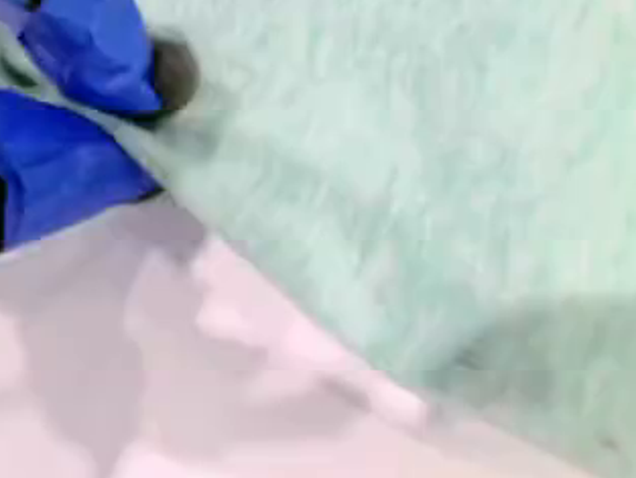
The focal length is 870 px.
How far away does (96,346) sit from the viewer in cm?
14.0

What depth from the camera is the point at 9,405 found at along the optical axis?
0.472 ft

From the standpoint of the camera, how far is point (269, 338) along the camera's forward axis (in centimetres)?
13.0

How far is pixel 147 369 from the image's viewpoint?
0.136m

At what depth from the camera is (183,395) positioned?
0.133 metres

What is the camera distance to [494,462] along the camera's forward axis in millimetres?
116

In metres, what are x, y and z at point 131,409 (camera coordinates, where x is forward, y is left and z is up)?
(0.136, 0.029, -0.028)

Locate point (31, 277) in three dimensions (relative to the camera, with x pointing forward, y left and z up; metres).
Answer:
(0.147, 0.049, -0.007)

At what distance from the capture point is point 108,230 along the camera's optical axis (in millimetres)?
143

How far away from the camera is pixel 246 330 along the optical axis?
131 mm

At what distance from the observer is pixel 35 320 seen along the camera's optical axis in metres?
0.145
